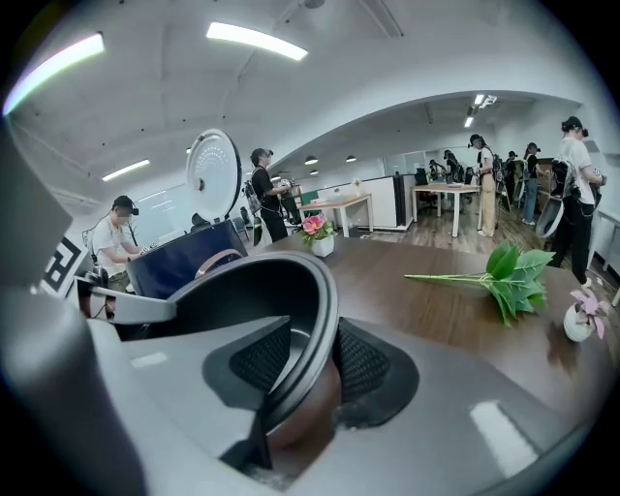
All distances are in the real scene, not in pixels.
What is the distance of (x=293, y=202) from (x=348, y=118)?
6.741 feet

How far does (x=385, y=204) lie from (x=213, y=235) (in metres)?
2.67

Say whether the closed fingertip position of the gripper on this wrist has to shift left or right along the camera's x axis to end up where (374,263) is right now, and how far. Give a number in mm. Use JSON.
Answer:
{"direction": "right", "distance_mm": 179}

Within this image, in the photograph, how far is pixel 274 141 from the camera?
360.7 cm

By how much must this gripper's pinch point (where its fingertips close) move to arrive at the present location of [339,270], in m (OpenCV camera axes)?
(0.081, 0.016, 0.294)

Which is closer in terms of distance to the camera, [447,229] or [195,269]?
[195,269]

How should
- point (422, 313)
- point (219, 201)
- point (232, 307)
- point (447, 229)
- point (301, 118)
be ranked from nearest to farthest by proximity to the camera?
point (232, 307) < point (422, 313) < point (219, 201) < point (447, 229) < point (301, 118)

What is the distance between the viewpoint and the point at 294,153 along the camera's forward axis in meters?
3.48

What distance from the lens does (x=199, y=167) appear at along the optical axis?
358 mm

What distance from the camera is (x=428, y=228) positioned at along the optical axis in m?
2.21

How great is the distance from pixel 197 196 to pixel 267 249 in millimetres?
422

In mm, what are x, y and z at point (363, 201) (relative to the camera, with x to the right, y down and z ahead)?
(936, -809, 2555)

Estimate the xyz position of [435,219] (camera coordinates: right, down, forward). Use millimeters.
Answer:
(2536, -551, 2493)

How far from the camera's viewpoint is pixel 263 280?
0.17 meters

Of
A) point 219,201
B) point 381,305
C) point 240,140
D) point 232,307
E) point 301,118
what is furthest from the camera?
point 240,140

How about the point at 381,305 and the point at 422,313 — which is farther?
the point at 381,305

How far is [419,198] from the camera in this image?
122.70 inches

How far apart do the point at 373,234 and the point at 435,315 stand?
2.51 meters

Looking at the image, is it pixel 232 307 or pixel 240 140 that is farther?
pixel 240 140

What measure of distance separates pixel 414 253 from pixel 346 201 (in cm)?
182.4

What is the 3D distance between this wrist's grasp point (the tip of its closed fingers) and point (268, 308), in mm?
92

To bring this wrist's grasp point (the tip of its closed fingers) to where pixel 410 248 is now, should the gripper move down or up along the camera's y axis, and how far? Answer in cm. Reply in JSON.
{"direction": "up", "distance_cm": 4.5}

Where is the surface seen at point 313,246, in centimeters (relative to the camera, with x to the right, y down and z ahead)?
(0.2, 0.2, 47.7)

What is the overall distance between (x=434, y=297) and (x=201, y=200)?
0.66 metres

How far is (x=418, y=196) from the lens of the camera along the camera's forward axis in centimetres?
304.4

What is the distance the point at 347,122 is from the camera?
215.3 centimetres

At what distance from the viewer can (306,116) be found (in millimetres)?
2602
